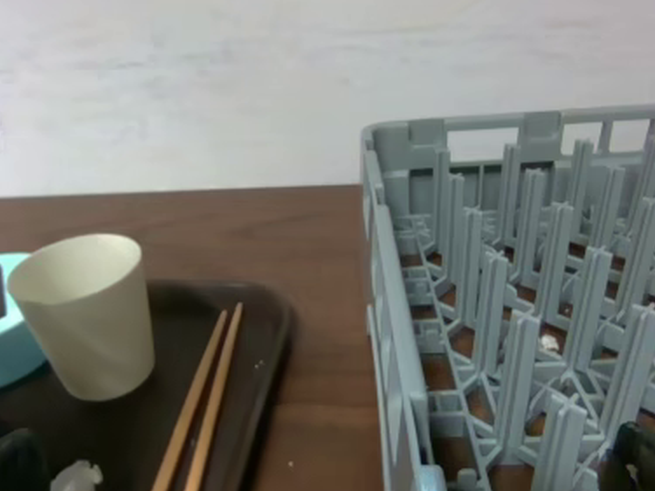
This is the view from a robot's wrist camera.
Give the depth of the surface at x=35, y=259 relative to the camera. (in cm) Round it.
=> 33 centimeters
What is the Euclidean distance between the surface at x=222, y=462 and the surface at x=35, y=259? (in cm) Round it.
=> 16 centimeters
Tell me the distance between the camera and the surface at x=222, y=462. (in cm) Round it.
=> 30 centimeters
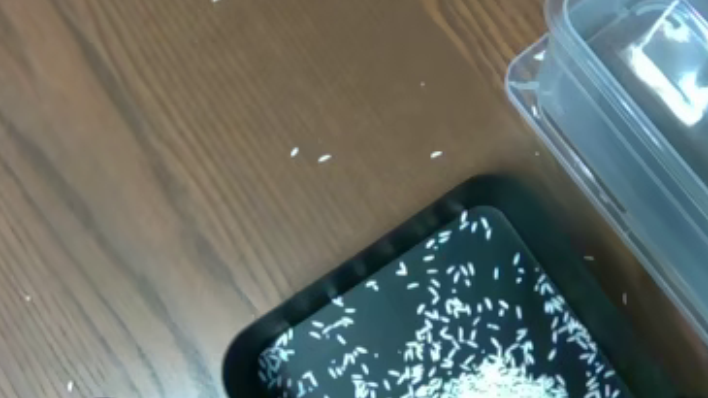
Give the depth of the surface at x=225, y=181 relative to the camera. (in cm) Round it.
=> 38 centimeters
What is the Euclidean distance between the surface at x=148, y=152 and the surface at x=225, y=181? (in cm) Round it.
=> 5 centimeters
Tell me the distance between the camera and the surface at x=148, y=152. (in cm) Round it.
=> 39 centimeters
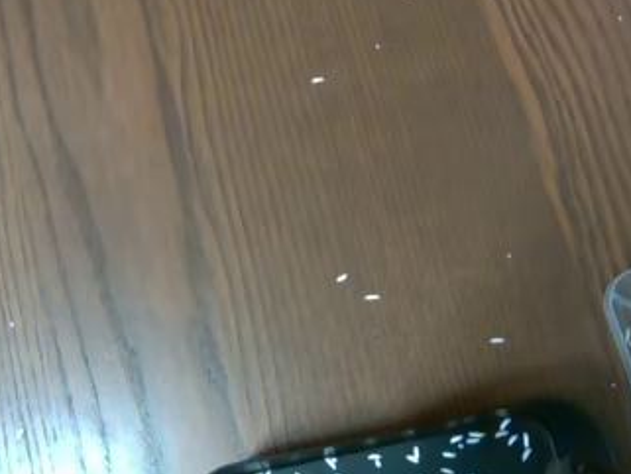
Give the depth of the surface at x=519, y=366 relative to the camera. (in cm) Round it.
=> 33 centimeters
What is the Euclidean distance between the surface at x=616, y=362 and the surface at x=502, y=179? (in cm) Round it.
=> 11 centimeters
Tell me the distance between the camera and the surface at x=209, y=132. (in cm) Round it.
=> 36 centimeters
